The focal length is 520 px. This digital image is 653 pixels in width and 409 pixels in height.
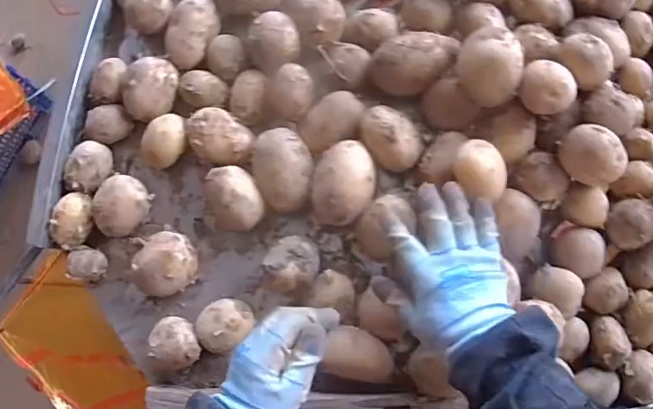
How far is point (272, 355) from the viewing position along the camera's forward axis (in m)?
0.386

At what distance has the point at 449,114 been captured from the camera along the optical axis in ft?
1.697

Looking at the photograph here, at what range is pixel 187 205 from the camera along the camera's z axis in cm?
57.5

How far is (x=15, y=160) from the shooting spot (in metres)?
1.357

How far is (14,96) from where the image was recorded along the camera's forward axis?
1.109 m

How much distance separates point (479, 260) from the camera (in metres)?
0.433

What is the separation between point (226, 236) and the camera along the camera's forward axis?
0.569 meters

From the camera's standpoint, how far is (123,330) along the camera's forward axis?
548 mm

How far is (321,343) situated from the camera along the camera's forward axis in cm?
39.8
